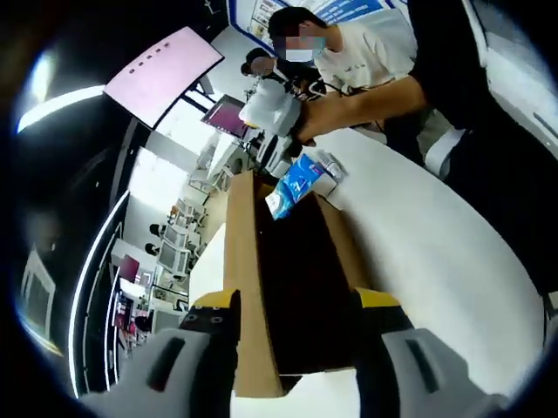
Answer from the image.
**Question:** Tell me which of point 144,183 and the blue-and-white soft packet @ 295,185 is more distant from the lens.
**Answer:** point 144,183

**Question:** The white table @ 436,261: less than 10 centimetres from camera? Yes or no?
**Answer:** No.

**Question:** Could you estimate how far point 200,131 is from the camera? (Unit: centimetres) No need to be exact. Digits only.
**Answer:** 364

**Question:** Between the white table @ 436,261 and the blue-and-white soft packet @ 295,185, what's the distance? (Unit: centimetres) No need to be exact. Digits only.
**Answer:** 34

